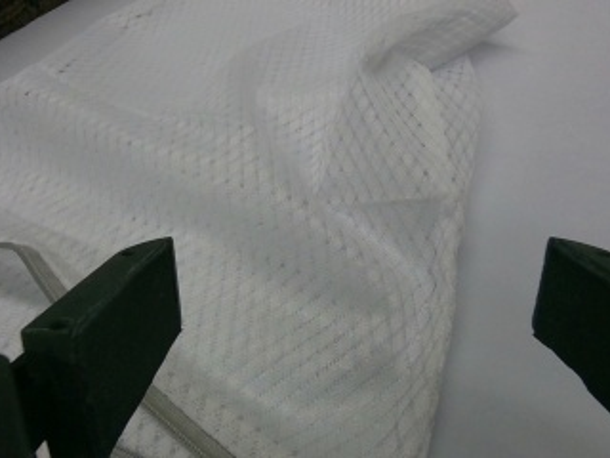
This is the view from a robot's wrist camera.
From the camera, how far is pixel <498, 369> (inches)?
5.2 inches.
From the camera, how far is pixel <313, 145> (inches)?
7.7 inches.
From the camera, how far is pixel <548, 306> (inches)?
3.5 inches.
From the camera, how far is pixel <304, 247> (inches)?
6.5 inches.
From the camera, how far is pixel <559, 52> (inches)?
9.8 inches.
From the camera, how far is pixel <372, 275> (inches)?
6.1 inches.
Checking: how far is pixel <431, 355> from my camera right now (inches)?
5.4 inches.
